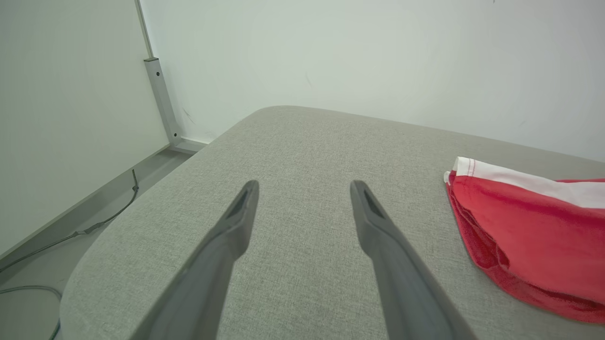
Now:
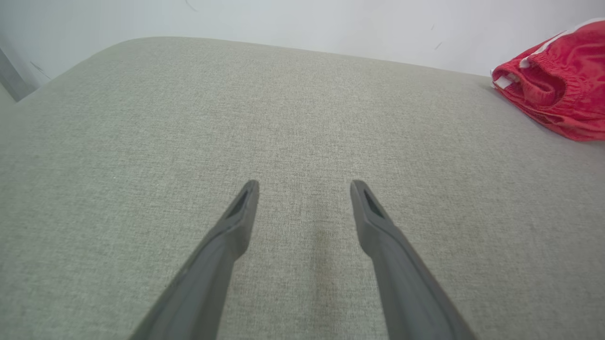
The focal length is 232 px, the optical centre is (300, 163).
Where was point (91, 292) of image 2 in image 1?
[304, 276]
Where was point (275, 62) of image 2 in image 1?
[389, 134]
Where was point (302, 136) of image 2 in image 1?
[425, 196]
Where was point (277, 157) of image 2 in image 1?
[409, 209]
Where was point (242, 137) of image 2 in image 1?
[380, 191]
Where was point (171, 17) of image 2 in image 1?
[293, 88]
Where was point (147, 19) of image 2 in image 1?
[275, 88]
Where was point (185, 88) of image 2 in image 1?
[331, 150]
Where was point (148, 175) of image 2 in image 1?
[324, 208]
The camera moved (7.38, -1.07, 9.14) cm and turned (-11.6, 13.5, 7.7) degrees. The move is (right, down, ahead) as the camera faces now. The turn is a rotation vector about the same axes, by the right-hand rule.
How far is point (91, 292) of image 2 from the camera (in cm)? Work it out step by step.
Match in image 1: (304, 276)
Lens distortion: too large to triangulate
Depth: about 11.5 cm
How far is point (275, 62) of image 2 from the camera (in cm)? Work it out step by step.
Match in image 1: (389, 134)
Lens distortion: small
Without the rotation = (389, 134) rotated by (11.6, -13.5, -7.7) degrees = (326, 79)
Parallax in x = 326 - 275 = 51 px
Pixels from centre = 326 - 300 = 26 px
Depth = (focal length * move right - pixels from centre * move ahead) / parallax = (232 * 7.38 - 26 * 9.14) / 51 = (1712.16 - 237.64) / 51 = 1474.52 / 51 = 28.9 cm
